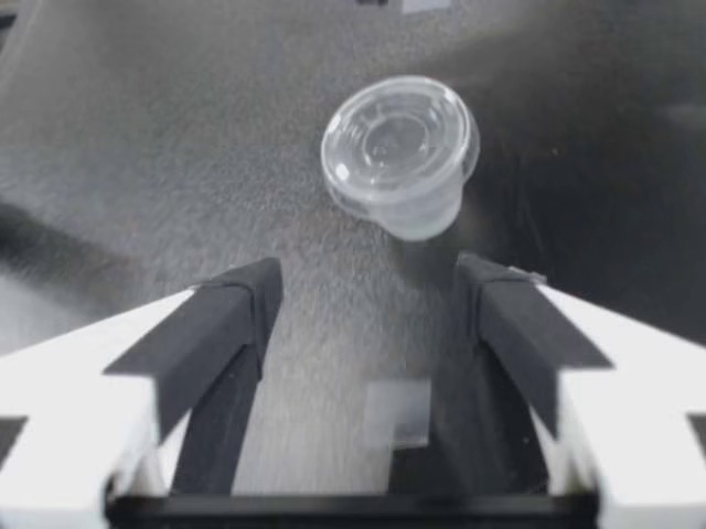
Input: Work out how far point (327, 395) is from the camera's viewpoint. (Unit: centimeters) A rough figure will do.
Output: ~20 centimetres
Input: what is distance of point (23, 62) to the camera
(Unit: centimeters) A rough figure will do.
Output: ~33 centimetres
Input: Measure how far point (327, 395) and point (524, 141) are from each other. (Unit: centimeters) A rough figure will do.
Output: ~10 centimetres
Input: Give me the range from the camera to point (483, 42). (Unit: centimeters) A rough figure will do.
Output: ~25 centimetres
